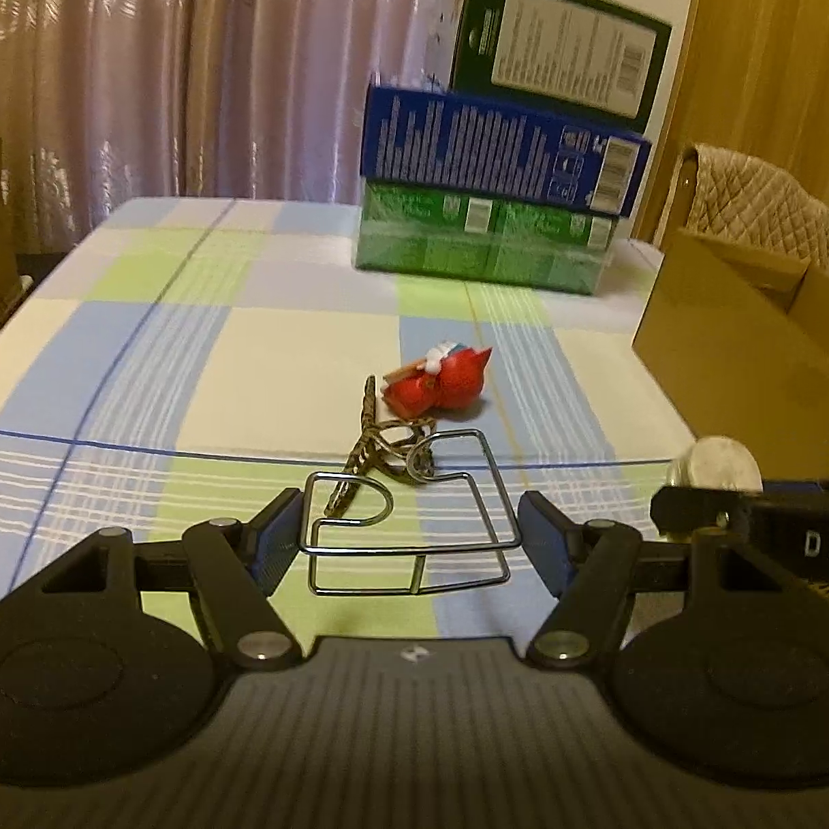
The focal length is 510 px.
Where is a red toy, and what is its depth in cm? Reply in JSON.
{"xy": [447, 378], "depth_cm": 32.6}
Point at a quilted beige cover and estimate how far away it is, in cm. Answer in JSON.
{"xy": [746, 199], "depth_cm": 65.7}
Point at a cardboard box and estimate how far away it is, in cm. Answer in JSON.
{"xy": [534, 43], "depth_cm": 37.5}
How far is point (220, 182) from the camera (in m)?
1.332
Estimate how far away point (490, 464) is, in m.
0.315
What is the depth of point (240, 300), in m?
0.433
